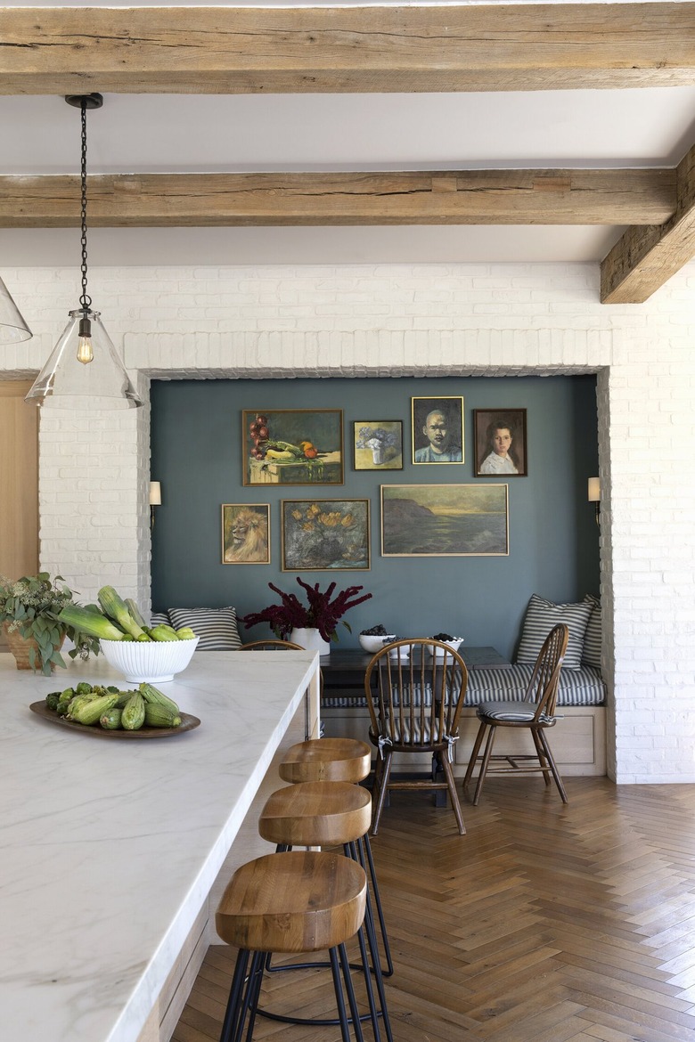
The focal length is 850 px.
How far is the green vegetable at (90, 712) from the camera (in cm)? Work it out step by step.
Endpoints: (68, 718), (117, 694)
Physical span ≈ 11.4 cm
Span in pixels = sqrt((117 - 68)^2 + (718 - 694)^2) = 55 px
Depth = focal length * physical span / span in pixels = 850 * 11.4 / 55 = 176.2 cm
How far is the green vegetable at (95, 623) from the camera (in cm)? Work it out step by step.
Endpoints: (62, 609), (123, 639)
Physical span ≈ 18.1 cm
Span in pixels = sqrt((123 - 62)^2 + (639 - 609)^2) = 68 px
Depth = focal length * physical span / span in pixels = 850 * 18.1 / 68 = 226.3 cm
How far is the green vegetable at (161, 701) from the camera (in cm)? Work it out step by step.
Endpoints: (138, 686), (179, 714)
Physical span ≈ 10.3 cm
Span in pixels = sqrt((179 - 138)^2 + (714 - 686)^2) = 50 px
Depth = focal length * physical span / span in pixels = 850 * 10.3 / 50 = 175.1 cm
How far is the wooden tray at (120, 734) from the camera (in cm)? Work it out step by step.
Endpoints: (31, 711), (200, 725)
Physical span ≈ 34.7 cm
Span in pixels = sqrt((200 - 31)^2 + (725 - 711)^2) = 170 px
Depth = focal length * physical span / span in pixels = 850 * 34.7 / 170 = 173.5 cm
